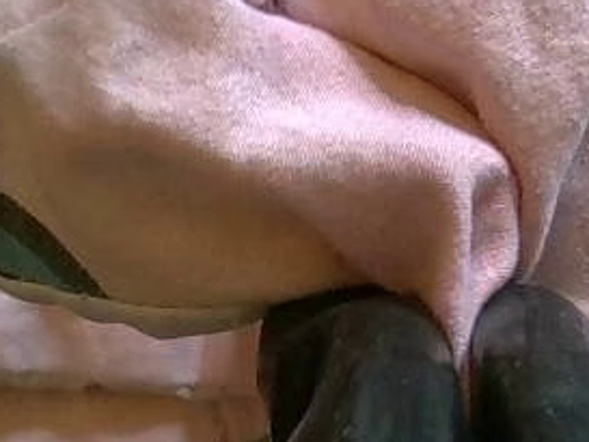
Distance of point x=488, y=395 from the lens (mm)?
72

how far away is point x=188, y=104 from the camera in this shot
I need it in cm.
8.5

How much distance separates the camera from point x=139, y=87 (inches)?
3.3

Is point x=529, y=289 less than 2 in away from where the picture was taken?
no

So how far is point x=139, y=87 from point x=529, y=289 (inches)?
1.7

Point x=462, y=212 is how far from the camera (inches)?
3.3

